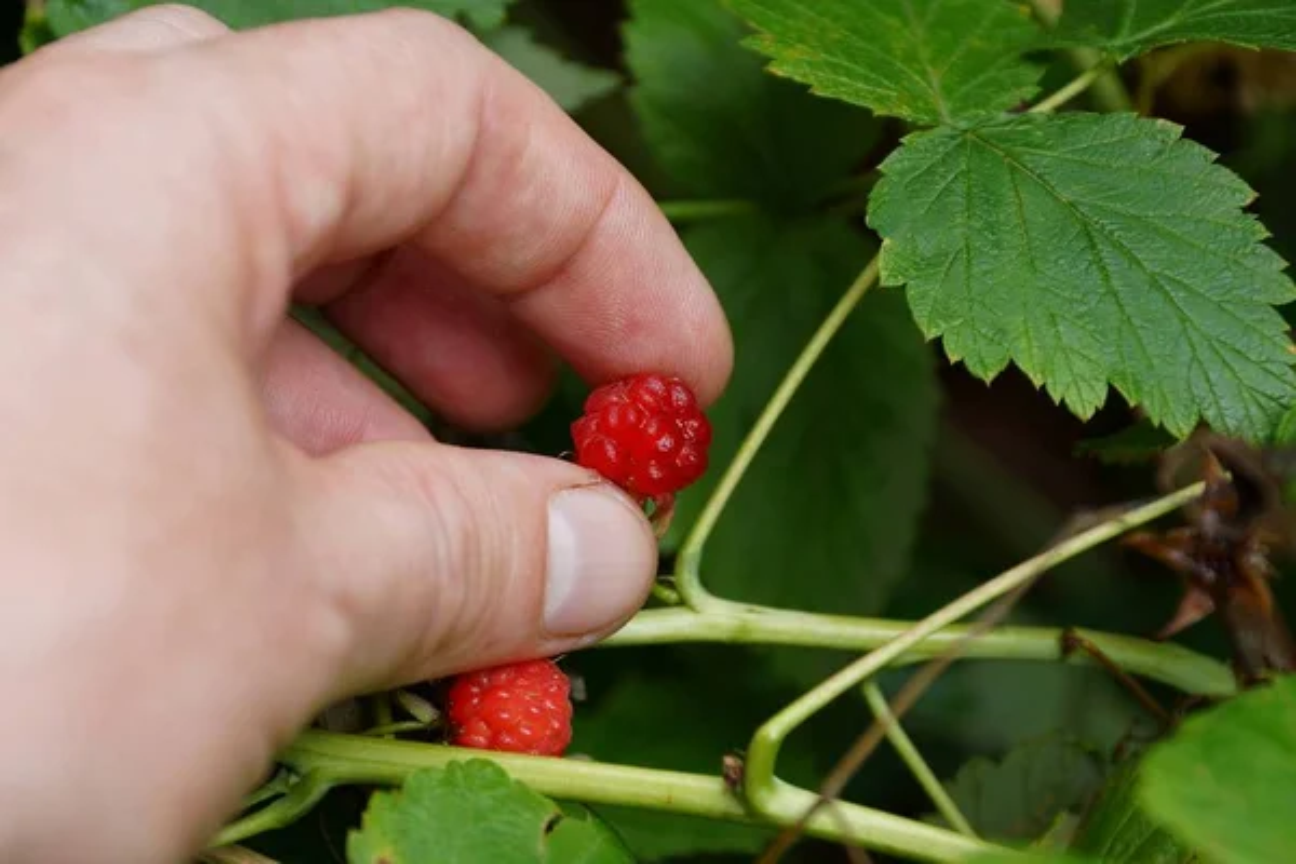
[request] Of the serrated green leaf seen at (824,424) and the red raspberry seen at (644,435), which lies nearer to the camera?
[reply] the red raspberry
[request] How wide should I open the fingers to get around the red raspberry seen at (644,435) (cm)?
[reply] 1.4 cm
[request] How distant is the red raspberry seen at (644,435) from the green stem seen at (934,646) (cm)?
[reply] 4.1 cm
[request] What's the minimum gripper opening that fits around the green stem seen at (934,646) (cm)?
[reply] 0.4 cm
